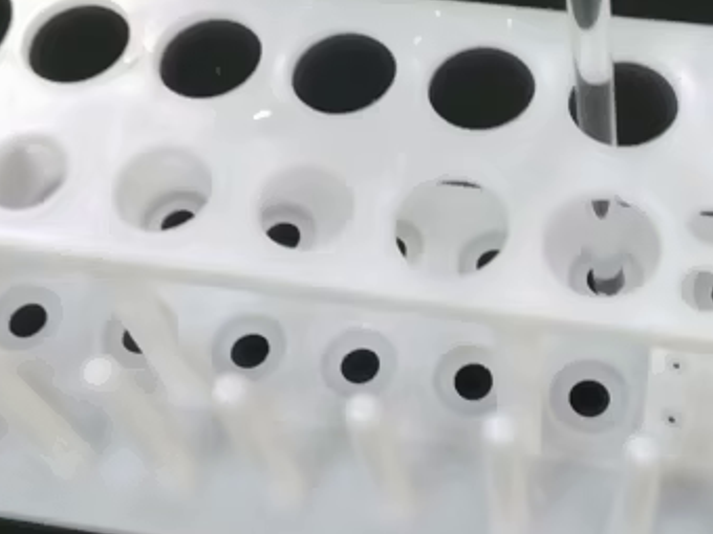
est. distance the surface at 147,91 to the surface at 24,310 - 10.2 cm
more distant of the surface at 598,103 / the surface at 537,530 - the surface at 537,530
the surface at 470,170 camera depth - 24.5 cm
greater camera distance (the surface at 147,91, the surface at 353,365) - the surface at 353,365
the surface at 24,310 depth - 34.2 cm
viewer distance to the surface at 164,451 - 29.3 cm
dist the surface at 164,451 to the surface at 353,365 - 5.4 cm
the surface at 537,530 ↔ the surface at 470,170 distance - 9.5 cm
